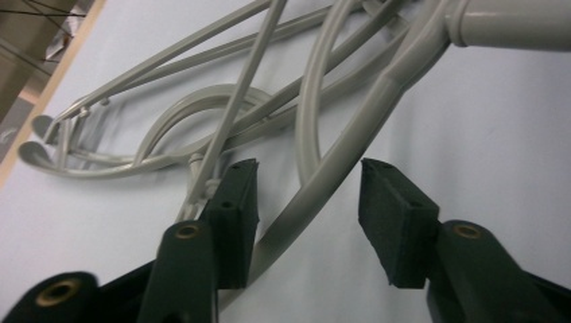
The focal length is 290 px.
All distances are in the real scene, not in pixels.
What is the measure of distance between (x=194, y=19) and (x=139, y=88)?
93 millimetres

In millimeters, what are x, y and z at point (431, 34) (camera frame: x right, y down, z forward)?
(38, -33, 75)

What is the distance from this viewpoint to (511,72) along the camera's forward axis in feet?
0.520

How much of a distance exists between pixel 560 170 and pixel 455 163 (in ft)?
0.137

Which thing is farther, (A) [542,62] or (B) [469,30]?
(A) [542,62]

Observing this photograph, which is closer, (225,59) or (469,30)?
(469,30)

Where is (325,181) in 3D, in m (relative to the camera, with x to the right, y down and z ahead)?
(0.012, 0.006, 0.090)

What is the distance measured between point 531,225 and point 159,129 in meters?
0.238

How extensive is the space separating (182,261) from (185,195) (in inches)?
6.46

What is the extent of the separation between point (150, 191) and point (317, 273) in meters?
0.150

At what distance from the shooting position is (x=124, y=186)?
0.811ft

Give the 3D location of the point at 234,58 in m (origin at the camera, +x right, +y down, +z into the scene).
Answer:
(-0.044, -0.091, 0.256)

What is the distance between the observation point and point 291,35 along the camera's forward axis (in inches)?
9.40

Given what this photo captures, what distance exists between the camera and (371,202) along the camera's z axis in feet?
0.314

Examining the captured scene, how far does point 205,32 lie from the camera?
24.4cm

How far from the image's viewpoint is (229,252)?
0.257 ft

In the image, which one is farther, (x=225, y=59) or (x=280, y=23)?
(x=225, y=59)

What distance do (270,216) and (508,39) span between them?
0.145 m

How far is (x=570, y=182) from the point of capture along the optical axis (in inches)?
5.11

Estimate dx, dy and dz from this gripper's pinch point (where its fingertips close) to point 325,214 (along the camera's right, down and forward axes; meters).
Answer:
(0.013, 0.023, 0.055)

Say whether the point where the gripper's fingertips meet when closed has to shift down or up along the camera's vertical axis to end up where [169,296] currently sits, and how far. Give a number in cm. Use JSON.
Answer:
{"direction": "down", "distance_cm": 1.7}

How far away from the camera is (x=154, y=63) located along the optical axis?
256 millimetres

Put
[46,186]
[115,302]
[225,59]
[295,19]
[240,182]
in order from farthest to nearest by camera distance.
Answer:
[46,186] > [225,59] > [295,19] > [240,182] > [115,302]

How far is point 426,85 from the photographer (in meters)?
0.175

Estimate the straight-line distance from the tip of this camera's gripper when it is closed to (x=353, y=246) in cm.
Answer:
6.2

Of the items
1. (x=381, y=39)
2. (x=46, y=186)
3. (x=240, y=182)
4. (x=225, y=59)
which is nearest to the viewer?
(x=240, y=182)

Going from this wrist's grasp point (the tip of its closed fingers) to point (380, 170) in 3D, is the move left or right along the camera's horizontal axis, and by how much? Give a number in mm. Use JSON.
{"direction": "right", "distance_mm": 21}
